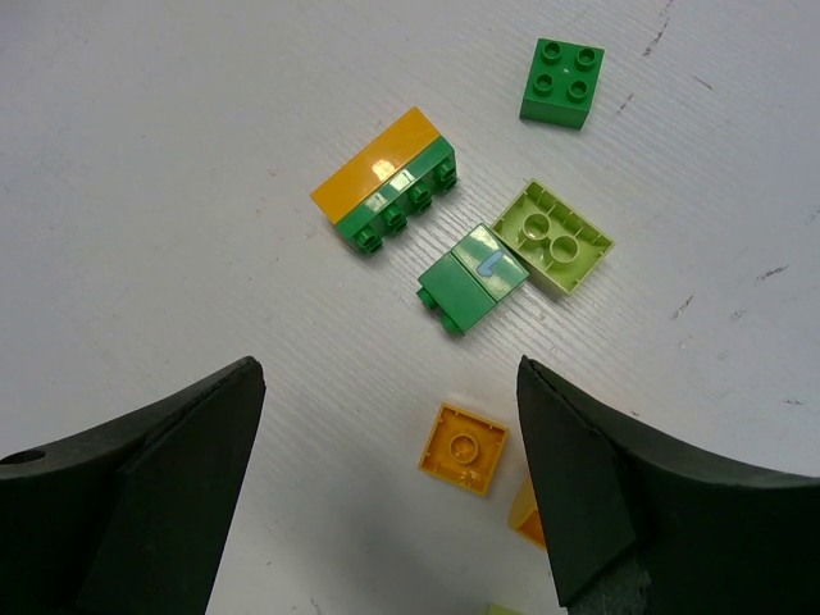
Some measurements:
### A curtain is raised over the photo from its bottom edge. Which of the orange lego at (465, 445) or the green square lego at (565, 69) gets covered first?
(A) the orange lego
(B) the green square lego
A

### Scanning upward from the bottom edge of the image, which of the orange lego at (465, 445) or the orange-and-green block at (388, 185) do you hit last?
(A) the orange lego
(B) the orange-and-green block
B

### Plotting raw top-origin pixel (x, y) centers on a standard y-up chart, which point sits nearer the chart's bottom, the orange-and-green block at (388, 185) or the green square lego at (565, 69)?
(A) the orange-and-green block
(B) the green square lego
B

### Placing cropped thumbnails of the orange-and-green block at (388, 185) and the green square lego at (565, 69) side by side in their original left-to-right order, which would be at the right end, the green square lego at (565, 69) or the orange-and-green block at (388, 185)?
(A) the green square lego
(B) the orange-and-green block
A

